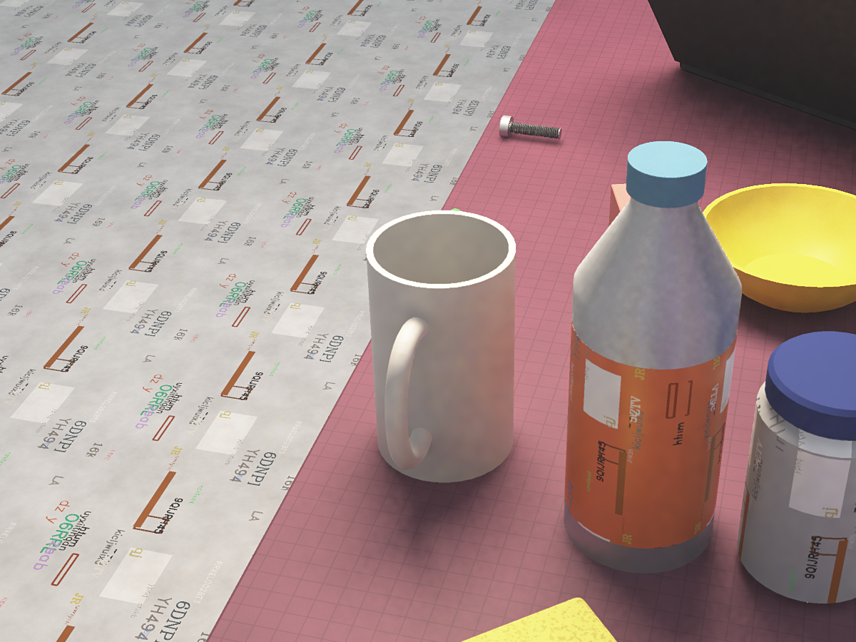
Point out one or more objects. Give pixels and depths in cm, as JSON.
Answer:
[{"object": "bowl", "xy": [790, 244], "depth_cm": 80.5}, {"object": "bolt", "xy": [526, 129], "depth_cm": 93.7}]

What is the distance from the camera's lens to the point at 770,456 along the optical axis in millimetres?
547

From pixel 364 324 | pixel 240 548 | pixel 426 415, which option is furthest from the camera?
pixel 364 324

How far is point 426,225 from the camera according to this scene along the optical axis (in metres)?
0.64

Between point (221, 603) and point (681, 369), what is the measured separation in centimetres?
107.7

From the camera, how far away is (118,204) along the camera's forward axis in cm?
227.7

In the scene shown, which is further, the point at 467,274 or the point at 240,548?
the point at 240,548

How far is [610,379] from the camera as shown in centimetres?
54.4

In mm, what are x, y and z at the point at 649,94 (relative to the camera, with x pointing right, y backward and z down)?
(163, -999, -166)

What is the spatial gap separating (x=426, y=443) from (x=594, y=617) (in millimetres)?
130

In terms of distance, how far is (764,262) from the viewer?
2.614 ft

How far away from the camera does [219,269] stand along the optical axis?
2097 millimetres

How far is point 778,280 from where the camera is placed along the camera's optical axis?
720mm

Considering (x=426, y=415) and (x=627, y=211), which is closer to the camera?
(x=627, y=211)

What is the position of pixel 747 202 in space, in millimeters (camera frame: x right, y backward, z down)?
(189, -804, -70)

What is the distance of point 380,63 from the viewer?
2732 millimetres

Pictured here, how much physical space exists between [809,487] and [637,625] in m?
0.09

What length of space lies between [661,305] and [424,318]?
0.386ft
